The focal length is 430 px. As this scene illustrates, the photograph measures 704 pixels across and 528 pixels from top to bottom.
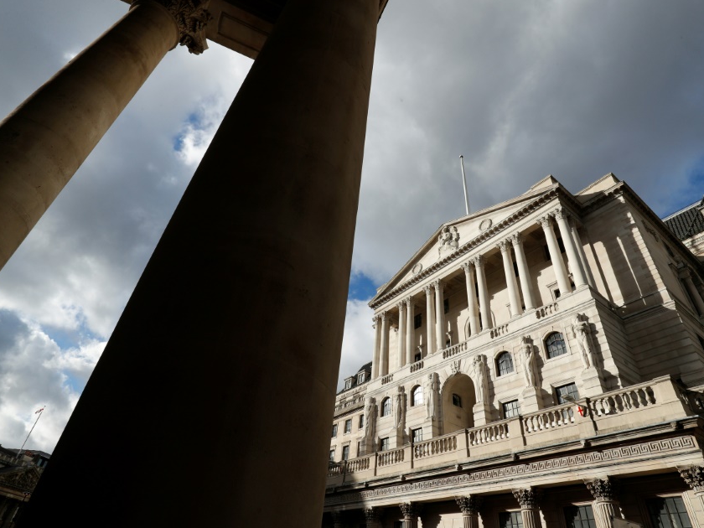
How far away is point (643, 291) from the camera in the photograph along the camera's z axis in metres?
27.2

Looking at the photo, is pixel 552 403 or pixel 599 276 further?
pixel 599 276

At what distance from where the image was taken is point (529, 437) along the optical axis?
63.3ft

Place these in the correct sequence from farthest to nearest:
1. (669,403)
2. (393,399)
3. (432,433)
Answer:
(393,399)
(432,433)
(669,403)

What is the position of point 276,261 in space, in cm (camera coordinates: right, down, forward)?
(-43, -2, 249)

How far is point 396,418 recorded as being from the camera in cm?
3372

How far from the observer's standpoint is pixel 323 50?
150 inches

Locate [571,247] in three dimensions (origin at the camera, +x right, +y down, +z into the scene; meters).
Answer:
(15.17, -1.13, 29.30)

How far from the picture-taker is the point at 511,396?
89.7 feet

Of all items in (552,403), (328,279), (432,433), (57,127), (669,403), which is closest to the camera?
(328,279)

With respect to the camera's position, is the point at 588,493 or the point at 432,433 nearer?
the point at 588,493

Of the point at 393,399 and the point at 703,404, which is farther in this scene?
the point at 393,399

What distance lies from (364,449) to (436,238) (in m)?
20.2

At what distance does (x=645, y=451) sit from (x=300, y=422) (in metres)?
18.4

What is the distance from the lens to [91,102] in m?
6.89

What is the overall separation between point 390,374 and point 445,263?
36.1ft

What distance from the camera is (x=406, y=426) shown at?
32950 mm

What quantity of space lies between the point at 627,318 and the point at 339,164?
29638 mm

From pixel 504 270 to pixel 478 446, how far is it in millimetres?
18576

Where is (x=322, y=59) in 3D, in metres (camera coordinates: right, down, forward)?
(-0.26, -1.77, 3.72)

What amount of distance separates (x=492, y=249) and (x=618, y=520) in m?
25.6

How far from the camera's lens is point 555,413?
1917 cm

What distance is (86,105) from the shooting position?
267 inches
